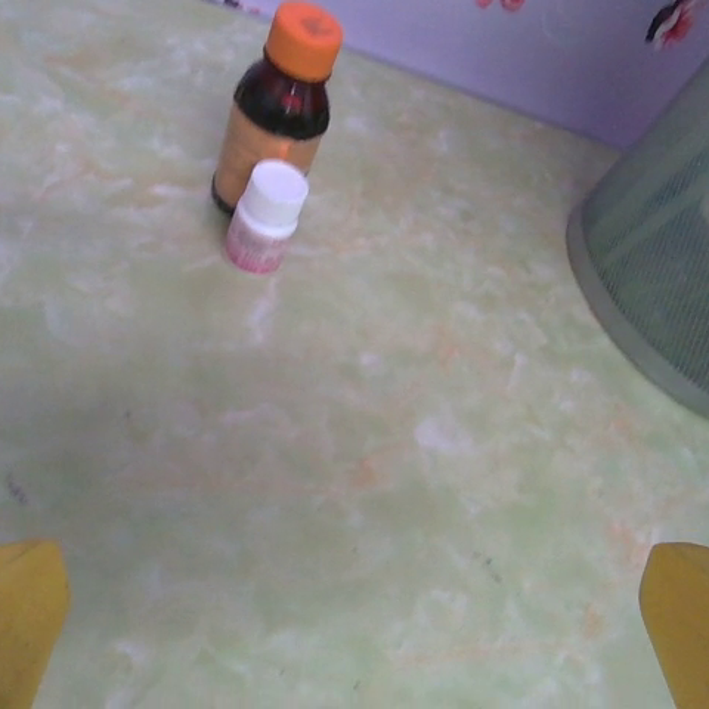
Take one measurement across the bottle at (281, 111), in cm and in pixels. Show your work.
Real size ≈ 4.2 cm
Opposite edges: (234, 99), (328, 123)
Apparent size = √((328 − 234)² + (123 − 99)²) = 97 px
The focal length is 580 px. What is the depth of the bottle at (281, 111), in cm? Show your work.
Depth = focal length × real size / apparent size = 580 × 4.2 / 97 = 25.1 cm
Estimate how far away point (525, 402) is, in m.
0.31
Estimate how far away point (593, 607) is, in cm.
26.0
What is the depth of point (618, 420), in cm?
33.3
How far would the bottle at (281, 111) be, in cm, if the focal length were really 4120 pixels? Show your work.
Depth = focal length × real size / apparent size = 4120 × 4.2 / 97 = 178.4 cm
